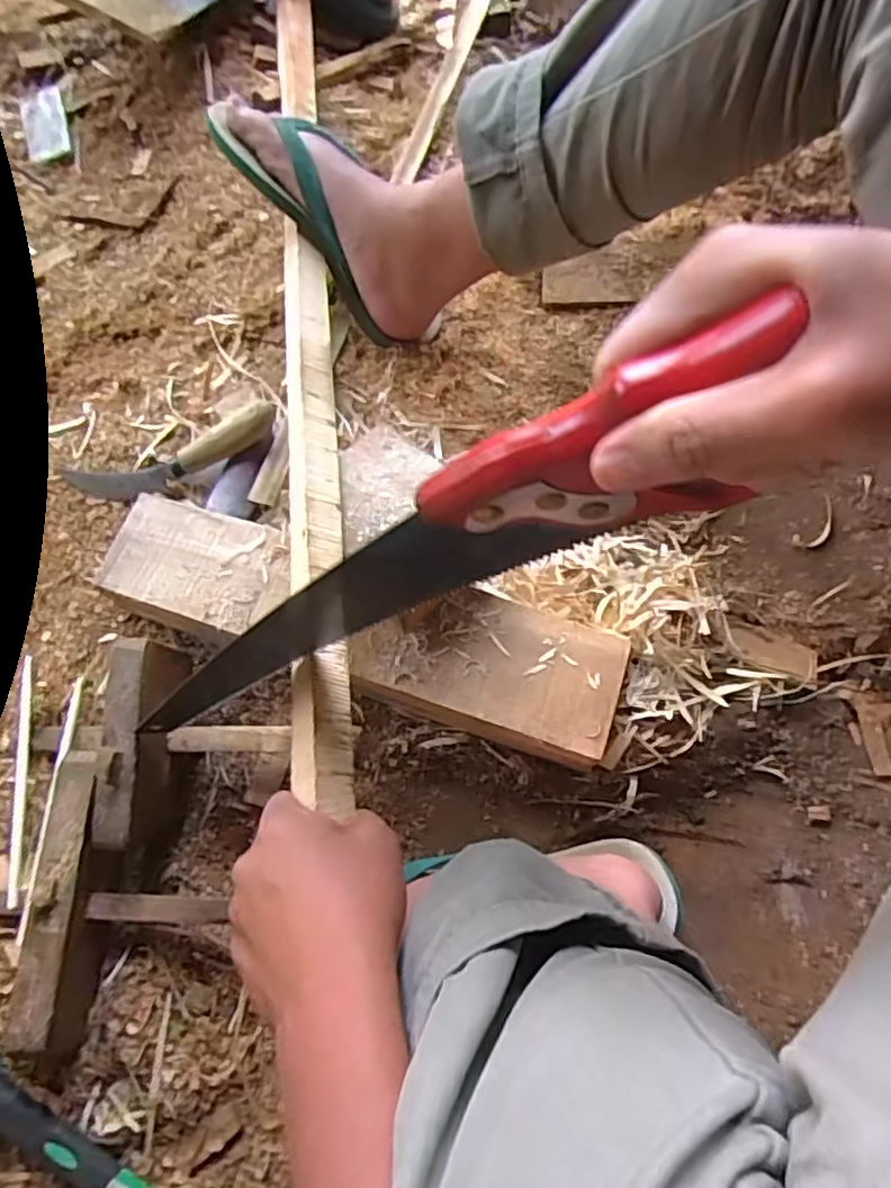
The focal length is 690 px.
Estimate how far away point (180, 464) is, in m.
0.582
